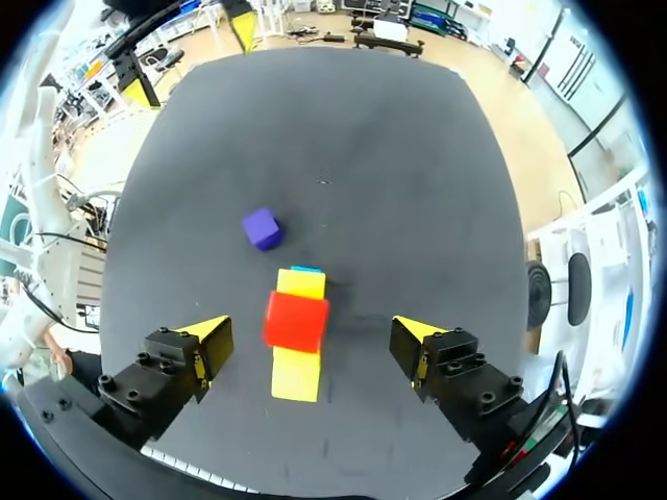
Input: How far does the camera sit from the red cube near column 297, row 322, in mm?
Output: I'd say 106 mm.
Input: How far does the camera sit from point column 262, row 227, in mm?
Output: I'd say 214 mm.
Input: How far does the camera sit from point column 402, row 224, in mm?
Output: I'd say 242 mm.
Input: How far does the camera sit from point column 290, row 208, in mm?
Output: I'd say 250 mm.
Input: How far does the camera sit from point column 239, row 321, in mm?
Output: I'd say 219 mm.
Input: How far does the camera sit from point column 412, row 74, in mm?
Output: I'd say 319 mm.
